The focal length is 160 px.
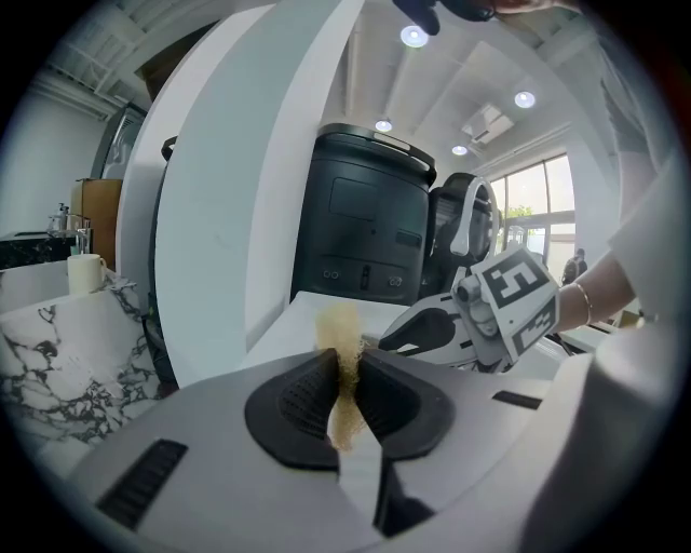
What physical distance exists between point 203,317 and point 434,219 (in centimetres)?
90.3

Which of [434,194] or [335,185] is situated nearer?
[335,185]

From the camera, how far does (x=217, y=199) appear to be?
7.26 inches

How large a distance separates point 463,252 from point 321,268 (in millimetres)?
389

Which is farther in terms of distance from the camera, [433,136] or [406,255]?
[433,136]

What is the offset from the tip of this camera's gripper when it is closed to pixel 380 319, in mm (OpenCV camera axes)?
(78, 57, 248)

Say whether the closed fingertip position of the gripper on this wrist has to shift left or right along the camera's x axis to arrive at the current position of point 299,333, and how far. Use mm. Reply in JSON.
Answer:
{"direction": "left", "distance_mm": 77}

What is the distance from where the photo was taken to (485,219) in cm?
68.3

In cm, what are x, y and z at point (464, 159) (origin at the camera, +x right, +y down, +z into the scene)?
(429.3, -394.6, 424.5)

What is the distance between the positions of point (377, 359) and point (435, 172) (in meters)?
0.694

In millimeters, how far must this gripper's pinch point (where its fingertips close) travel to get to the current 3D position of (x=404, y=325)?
110

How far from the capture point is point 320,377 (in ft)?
0.260

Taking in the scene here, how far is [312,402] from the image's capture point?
72 mm

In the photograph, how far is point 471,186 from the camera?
0.746 feet

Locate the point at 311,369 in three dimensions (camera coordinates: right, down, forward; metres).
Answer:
(-0.016, 0.050, 0.073)

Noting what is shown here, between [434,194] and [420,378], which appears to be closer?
[420,378]

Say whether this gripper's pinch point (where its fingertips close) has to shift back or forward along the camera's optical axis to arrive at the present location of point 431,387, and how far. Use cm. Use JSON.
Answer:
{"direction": "back", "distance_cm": 5.6}

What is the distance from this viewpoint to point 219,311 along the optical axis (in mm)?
207

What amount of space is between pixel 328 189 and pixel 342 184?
49 mm

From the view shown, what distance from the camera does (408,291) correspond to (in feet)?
1.940

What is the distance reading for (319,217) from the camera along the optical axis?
49.1cm

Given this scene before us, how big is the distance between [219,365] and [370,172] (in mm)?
647

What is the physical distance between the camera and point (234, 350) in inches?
8.50

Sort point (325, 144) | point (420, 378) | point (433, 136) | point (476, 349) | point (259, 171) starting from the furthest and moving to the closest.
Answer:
point (433, 136) > point (325, 144) > point (259, 171) > point (476, 349) > point (420, 378)

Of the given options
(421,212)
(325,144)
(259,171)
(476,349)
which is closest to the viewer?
(476,349)

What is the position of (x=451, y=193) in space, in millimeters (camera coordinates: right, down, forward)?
(537, -382, 671)

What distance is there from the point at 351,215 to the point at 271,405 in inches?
20.10
